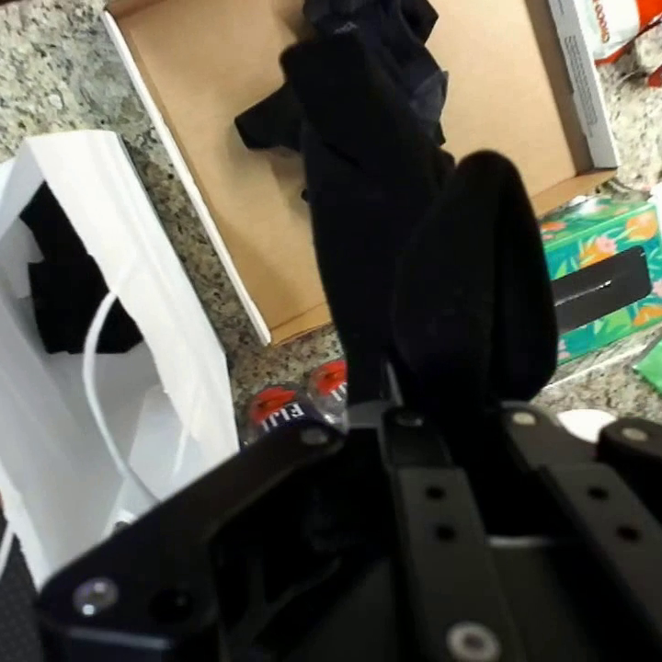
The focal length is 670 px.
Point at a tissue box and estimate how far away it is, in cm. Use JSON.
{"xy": [603, 242], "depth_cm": 63.7}
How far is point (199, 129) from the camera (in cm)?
61.4
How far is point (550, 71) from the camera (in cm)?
67.4
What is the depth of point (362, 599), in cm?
8.8
